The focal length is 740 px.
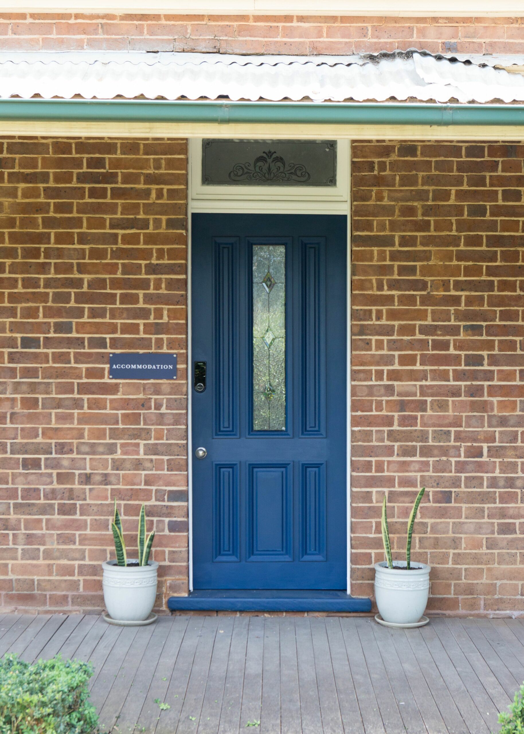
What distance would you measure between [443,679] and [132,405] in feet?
7.90

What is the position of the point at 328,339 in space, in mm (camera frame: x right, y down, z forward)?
(444, -183, 4949)

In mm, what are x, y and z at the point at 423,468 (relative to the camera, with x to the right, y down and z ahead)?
(1033, 649, 4742)

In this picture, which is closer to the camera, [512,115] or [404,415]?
[512,115]

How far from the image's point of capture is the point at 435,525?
4.74 meters

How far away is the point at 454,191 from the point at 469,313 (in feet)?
2.60

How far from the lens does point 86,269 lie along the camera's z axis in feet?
15.5

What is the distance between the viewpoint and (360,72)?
3.80m

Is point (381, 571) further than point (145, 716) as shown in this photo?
Yes

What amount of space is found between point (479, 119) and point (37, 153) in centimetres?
284

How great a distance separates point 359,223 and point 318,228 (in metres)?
0.32

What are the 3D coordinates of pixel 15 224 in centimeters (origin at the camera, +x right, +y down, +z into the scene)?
(-157, -91, 473)

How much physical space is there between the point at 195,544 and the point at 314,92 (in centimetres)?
298

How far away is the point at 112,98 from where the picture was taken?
10.6 feet

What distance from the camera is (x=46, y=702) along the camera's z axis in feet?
8.34

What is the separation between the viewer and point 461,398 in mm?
4746

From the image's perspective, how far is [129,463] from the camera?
474 centimetres

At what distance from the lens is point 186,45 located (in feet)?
15.2

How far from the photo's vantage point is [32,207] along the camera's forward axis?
4.73 metres

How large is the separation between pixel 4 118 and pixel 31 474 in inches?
93.3

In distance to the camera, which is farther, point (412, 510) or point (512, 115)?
point (412, 510)
